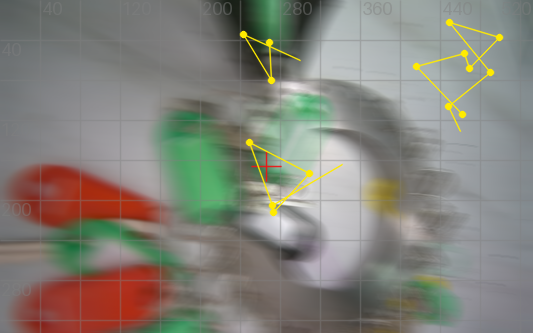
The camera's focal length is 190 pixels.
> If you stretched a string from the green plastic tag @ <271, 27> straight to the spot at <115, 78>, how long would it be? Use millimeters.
73 millimeters
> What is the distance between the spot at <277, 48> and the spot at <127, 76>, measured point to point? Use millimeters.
74 millimeters
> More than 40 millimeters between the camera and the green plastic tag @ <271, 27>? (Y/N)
Y
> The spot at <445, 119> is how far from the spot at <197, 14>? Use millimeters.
190 millimeters
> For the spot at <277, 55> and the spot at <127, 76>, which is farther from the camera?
the spot at <277, 55>
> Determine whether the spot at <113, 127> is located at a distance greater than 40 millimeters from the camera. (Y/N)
Y
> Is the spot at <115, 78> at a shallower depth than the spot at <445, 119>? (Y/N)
Y
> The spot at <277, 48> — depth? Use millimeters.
102 millimeters
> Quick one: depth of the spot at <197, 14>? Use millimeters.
90 millimeters
